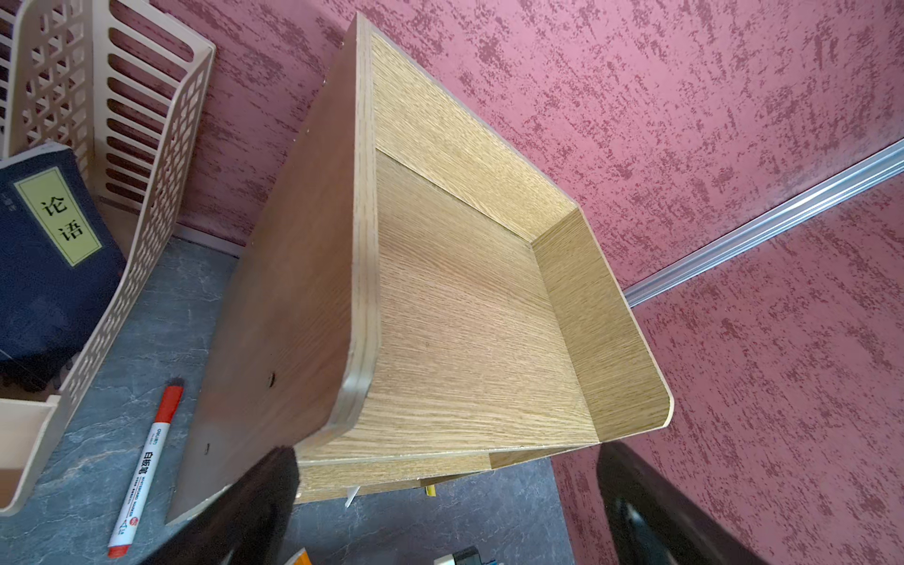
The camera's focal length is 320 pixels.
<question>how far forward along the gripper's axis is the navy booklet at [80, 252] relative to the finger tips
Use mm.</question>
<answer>226 mm</answer>
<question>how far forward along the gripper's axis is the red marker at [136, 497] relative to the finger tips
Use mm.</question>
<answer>124 mm</answer>
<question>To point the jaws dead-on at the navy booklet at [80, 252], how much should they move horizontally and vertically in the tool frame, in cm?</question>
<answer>left: 36.1 cm, down: 2.9 cm</answer>
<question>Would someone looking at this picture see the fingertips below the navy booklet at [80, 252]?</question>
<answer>yes</answer>
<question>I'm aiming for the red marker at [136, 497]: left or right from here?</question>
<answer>left</answer>
